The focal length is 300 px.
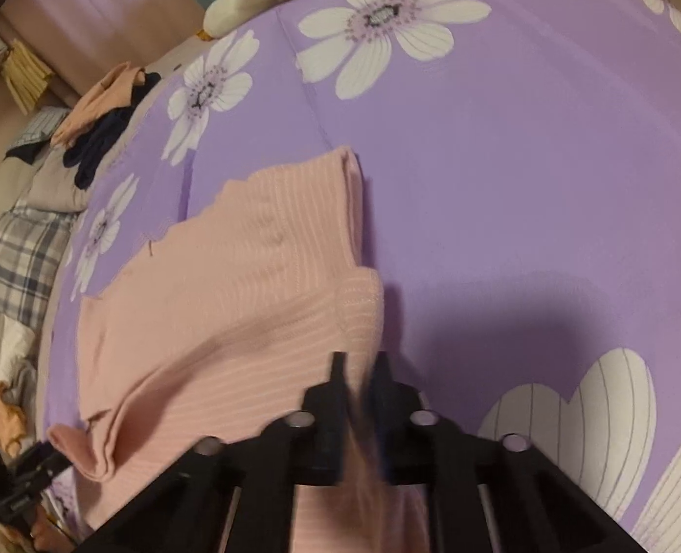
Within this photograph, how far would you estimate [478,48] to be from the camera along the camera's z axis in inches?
7.32

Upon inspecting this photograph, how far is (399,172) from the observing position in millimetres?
176

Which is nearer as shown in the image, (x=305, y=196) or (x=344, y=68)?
(x=305, y=196)

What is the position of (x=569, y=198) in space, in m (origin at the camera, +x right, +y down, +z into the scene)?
(0.118, -0.042, 0.120)

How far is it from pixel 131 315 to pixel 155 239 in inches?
3.96

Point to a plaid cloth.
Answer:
[20, 261]

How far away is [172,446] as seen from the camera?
151mm

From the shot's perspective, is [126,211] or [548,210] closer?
[548,210]

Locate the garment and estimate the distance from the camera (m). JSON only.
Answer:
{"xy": [241, 291], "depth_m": 0.176}

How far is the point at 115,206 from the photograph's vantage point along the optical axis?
45.8cm

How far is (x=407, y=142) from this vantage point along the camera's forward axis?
0.183 metres

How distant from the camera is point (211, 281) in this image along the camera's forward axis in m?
0.193

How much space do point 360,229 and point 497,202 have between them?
7.4 centimetres

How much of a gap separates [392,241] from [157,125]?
0.563 metres

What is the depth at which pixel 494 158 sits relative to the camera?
14.9cm

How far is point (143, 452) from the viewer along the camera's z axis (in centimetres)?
15.8

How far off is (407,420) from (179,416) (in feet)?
0.492

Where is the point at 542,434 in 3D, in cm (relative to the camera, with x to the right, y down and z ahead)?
(7.9, 6.3, 8.8)

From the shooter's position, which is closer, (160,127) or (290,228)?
(290,228)
